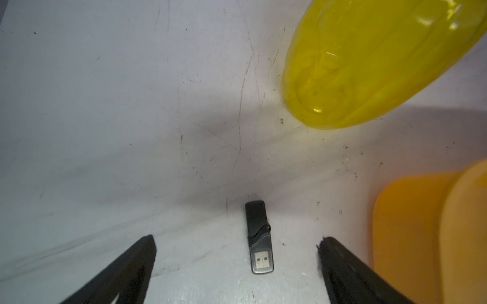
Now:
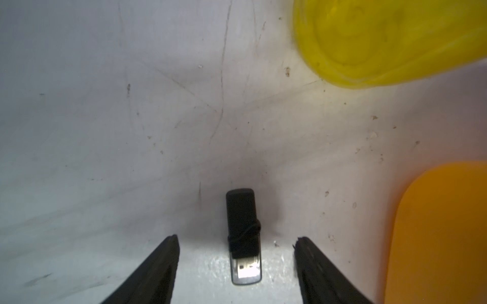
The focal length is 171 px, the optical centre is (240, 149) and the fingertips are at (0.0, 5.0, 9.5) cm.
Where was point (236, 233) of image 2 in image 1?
[252, 233]
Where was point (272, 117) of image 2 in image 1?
[273, 151]
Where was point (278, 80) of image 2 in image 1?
[276, 127]
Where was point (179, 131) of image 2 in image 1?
[212, 163]
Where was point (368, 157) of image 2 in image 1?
[345, 175]
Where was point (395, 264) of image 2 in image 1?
[377, 256]
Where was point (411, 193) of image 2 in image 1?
[380, 200]
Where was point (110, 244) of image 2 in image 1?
[165, 244]
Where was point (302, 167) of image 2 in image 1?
[297, 184]
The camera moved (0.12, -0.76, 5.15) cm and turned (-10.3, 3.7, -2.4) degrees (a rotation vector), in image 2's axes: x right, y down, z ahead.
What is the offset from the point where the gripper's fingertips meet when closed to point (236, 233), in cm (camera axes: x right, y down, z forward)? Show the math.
In image 1: (252, 233)
Lens distortion: small
Without the rotation = (252, 233) rotated by (10.3, -3.7, 2.4) degrees = (238, 198)
Disparity in y = 198 - 233 = -35 px
Pixels from centre = 198 - 149 = 49 px
Depth = (focal length · move down - pixels from centre · move ahead) / disparity = (171 · (-0.76) - 49 · 5.15) / (-35) = (-129.96 - 252.35) / (-35) = -382.31 / (-35) = 10.9 cm
Right of the camera ≈ -0.3 cm
Down from the camera ≈ 5.0 cm
From the fingertips = (right, down, depth) - fingertips = (-0.3, 5.0, 10.9) - (0.0, 5.0, 9.5) = (-0.3, 0.0, 1.4) cm
Between the fingers? maybe
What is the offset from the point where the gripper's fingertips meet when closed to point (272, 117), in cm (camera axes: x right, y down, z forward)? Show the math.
In image 1: (273, 151)
Lens distortion: small
Without the rotation = (273, 151) rotated by (10.3, -3.7, 2.4) degrees = (263, 121)
Disparity in x = 263 - 272 = -9 px, too small to triangulate
Depth by eye ≈ 10.6 cm
Right of the camera = (x - centre x) · depth / focal length = (272 - 240) · 10.6 / 171 = 2.0 cm
Down from the camera = (y - centre y) · depth / focal length = (117 - 149) · 10.6 / 171 = -2.0 cm
From the fingertips = (right, down, depth) - fingertips = (2.0, -2.0, 10.6) - (0.0, 5.0, 9.5) = (2.0, -7.0, 1.1) cm
Between the fingers? no
